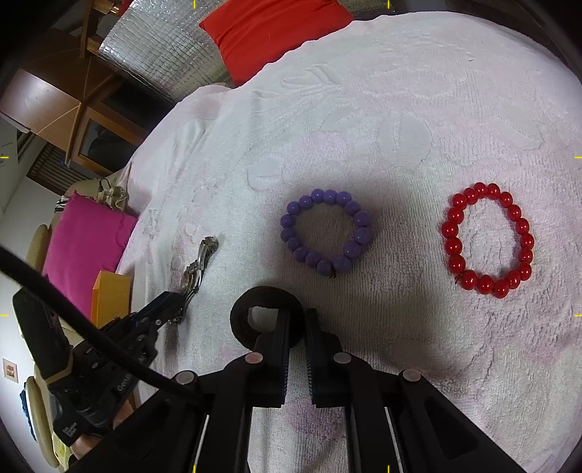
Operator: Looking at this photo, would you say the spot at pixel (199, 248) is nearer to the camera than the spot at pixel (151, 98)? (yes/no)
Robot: Yes.
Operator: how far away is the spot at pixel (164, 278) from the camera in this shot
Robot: 9.7 in.
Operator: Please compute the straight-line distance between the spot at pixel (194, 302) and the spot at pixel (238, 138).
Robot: 8.1 in.
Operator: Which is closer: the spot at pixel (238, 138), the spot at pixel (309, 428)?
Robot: The spot at pixel (309, 428).
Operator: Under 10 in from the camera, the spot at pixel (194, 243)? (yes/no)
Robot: Yes.
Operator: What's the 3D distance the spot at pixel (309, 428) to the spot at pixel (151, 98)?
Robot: 46.6 in.
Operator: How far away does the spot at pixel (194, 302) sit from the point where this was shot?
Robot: 7.6 in.
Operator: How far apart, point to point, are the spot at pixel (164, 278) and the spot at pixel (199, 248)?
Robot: 3.9 in.
